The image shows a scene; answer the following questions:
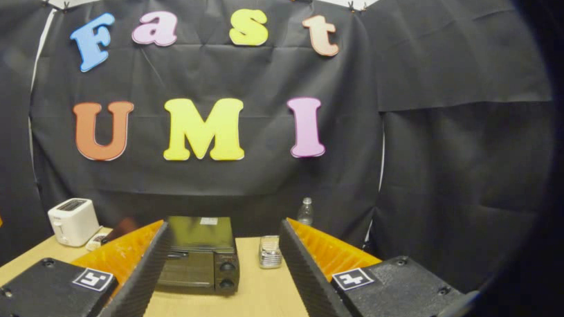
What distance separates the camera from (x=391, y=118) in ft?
3.507

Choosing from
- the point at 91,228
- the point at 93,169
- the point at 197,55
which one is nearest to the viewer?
the point at 91,228

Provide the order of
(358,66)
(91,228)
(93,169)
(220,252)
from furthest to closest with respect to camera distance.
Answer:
(358,66) → (93,169) → (91,228) → (220,252)

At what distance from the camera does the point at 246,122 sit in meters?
0.980

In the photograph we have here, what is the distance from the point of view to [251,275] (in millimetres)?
607

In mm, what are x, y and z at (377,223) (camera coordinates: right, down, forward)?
(570, 424, 1142)

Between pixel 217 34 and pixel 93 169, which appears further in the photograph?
pixel 217 34

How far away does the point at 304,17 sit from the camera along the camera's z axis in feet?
3.487

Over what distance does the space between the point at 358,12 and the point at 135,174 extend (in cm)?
173.0

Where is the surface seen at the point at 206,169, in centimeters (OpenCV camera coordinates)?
(-32.6, 6.0, 93.3)

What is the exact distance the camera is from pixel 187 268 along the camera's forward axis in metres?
0.437

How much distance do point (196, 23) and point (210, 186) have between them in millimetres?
927

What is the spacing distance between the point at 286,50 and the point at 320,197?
33.81 inches

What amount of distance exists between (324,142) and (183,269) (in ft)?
2.858

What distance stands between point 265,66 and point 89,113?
88.3cm

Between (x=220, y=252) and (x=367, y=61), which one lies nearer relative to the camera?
(x=220, y=252)

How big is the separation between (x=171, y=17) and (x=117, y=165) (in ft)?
2.932

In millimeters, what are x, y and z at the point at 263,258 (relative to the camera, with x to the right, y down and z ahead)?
(-40, 372, 663)

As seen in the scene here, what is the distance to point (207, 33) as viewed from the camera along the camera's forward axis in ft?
2.921

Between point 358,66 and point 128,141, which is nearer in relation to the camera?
point 128,141

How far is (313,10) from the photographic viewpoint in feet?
3.538

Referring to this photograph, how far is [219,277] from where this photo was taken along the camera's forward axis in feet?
1.502

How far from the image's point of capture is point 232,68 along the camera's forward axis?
94.6 cm
